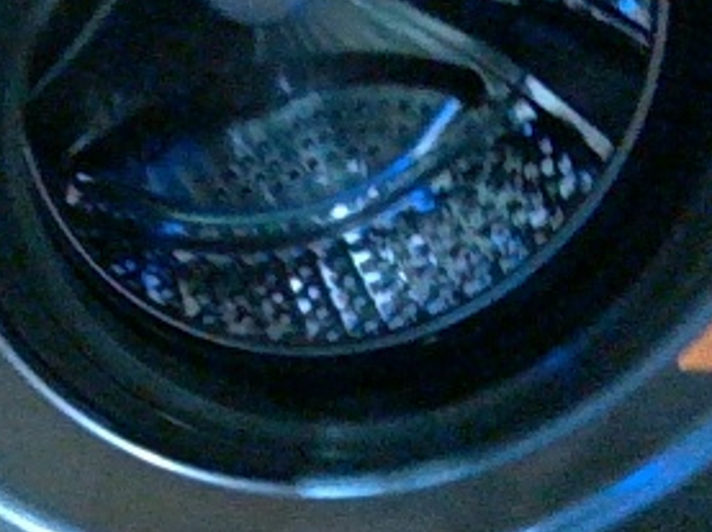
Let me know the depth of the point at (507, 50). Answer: 88.0cm from the camera.
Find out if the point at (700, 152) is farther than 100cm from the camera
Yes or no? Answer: No
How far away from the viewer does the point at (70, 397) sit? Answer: Looks like 46.7cm.
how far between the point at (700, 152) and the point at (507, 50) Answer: ~39.9cm
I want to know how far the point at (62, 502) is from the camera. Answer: 49.2cm, roughly.
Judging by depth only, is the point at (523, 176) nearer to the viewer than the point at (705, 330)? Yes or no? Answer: No
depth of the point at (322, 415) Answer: Maybe 52.9cm.
